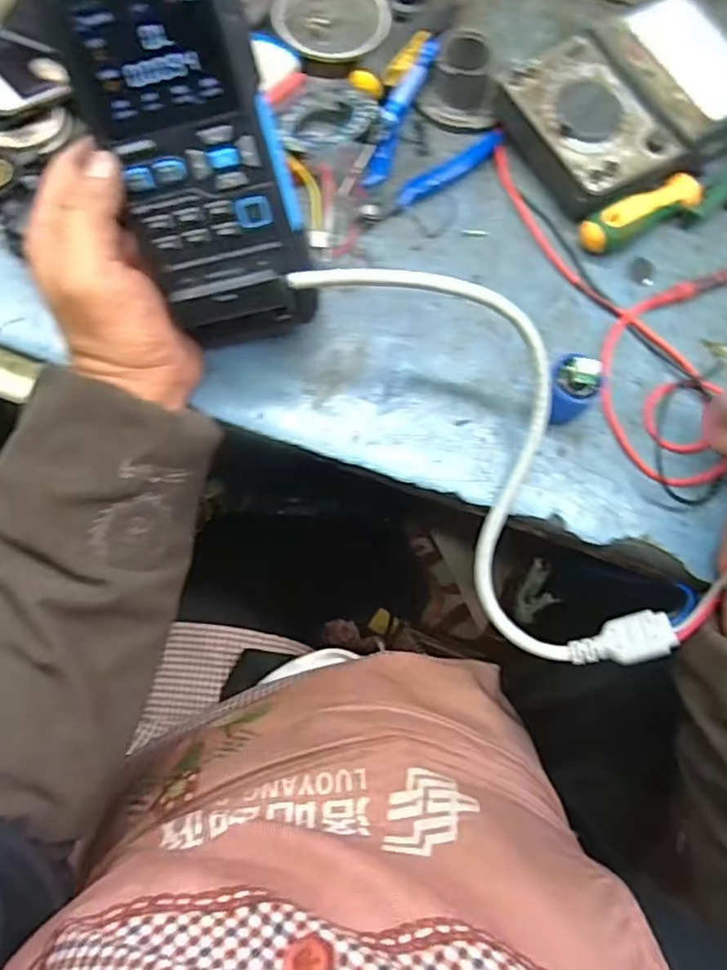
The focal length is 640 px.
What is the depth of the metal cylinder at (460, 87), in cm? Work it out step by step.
Edges: (458, 29), (458, 132)
Real span ≈ 7.2 cm
Apparent span = 132 - 29 = 103 px
Distance from the camera = focal length * real span / apparent span = 640 * 7.2 / 103 = 44.7 cm
